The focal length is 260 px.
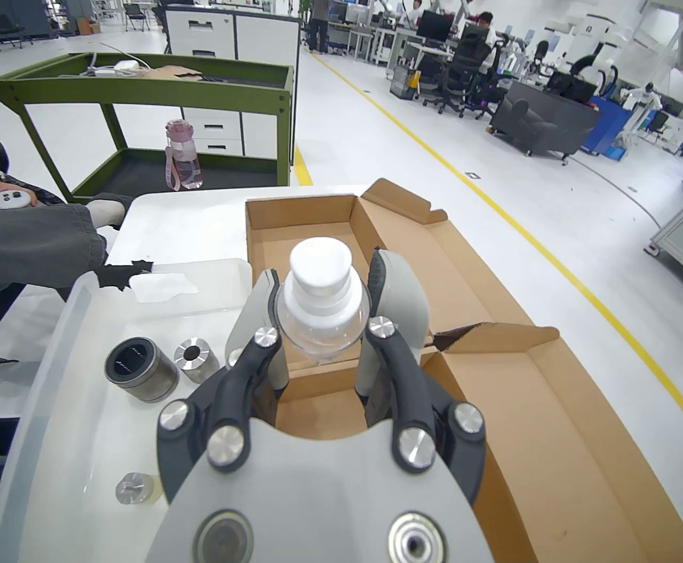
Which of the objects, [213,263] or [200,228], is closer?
[213,263]

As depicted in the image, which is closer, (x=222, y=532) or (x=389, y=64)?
(x=222, y=532)

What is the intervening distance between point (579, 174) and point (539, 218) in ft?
6.089

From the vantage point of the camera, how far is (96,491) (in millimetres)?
231

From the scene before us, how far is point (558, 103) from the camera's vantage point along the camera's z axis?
2.545 metres

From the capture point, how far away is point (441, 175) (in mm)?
2203

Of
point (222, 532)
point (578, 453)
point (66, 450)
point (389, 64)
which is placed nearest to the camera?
point (222, 532)

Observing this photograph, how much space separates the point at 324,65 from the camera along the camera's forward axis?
474.3 centimetres

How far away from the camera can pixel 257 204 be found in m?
0.469

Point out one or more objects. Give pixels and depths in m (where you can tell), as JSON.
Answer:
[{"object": "small steel cylinder", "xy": [195, 359], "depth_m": 0.283}, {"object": "pink bottle", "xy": [180, 157], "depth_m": 0.831}, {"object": "green cart", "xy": [150, 90], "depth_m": 0.539}, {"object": "clear plastic bin", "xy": [58, 331]}, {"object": "black-and-steel bearing", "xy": [140, 370], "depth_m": 0.251}]

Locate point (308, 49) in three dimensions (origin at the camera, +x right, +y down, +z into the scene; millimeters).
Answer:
(-575, -4943, 5491)

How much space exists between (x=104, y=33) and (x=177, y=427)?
24.975 ft

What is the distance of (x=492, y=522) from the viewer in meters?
0.223

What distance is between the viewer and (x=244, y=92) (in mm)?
563

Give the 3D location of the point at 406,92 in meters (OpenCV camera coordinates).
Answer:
(1.114, -2.750, 3.823)

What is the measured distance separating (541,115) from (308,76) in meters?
3.365

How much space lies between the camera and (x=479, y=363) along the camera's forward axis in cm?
31.5

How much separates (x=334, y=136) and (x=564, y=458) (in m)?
2.732
